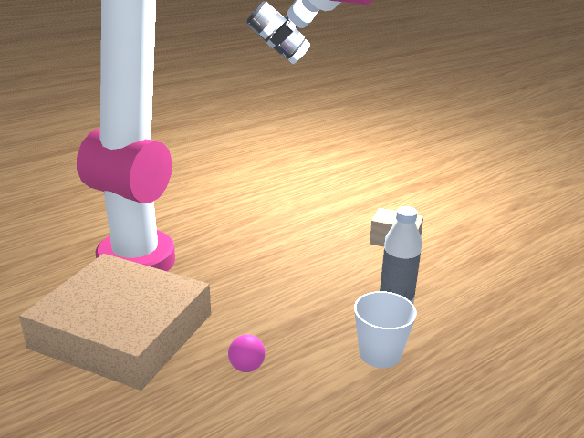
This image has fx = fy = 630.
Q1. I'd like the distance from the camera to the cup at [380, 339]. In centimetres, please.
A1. Approx. 82.2 centimeters

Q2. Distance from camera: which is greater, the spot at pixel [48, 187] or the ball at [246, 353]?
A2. The spot at pixel [48, 187]

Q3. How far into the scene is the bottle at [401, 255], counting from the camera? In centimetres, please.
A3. Approx. 92.1 centimeters

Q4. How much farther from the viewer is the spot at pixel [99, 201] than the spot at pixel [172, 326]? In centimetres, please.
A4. Approx. 42.2 centimeters

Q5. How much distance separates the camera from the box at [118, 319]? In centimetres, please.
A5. Approx. 84.5 centimeters

